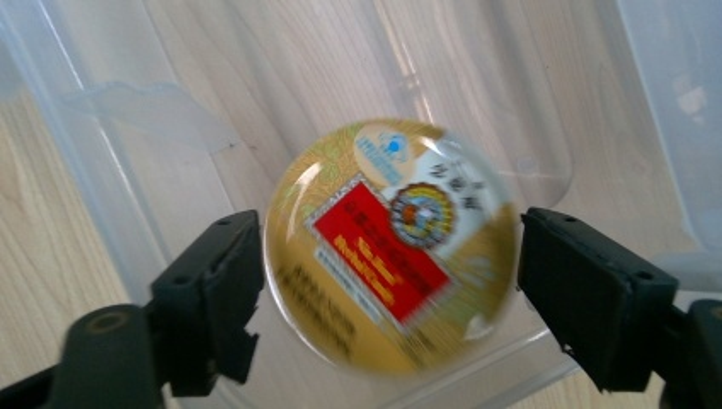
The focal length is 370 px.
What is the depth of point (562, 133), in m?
0.196
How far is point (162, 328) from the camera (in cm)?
6.5
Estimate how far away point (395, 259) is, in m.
0.087
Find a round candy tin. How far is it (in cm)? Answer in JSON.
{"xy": [389, 242], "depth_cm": 8.7}
